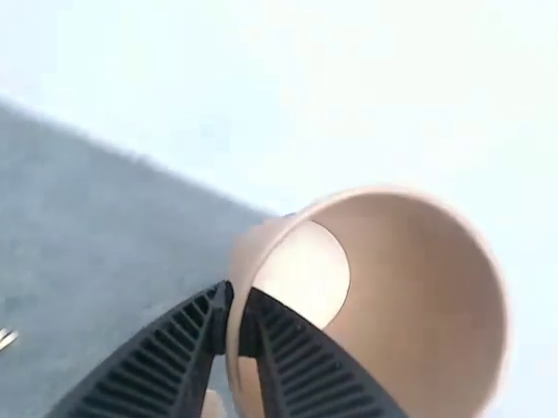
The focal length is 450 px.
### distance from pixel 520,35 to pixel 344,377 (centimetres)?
Roughly 44.4 cm in a straight line.

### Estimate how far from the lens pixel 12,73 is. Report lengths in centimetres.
I'd say 44.8 cm.

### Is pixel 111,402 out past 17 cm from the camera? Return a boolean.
False

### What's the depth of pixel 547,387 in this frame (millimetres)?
422 mm or so.

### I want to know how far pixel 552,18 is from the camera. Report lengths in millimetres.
Depth: 415 mm.

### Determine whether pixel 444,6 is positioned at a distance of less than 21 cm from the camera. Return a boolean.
False

